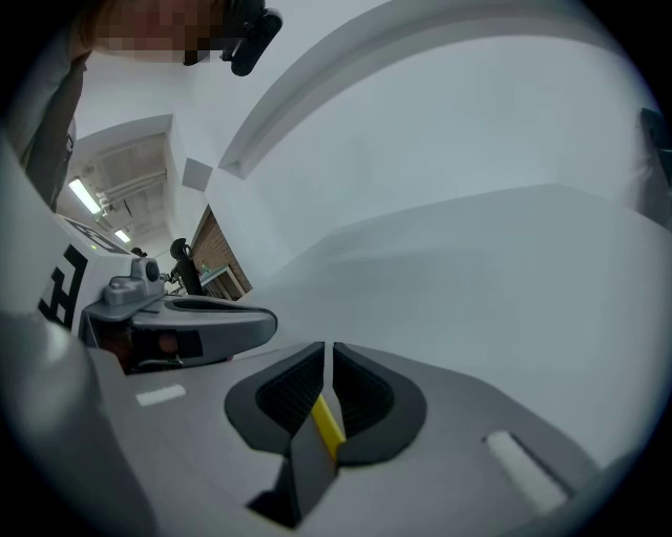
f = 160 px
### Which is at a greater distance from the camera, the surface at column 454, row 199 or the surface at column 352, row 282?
The surface at column 454, row 199

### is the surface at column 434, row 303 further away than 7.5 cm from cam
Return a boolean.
True

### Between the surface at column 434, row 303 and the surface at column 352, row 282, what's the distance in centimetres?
About 14.5 cm

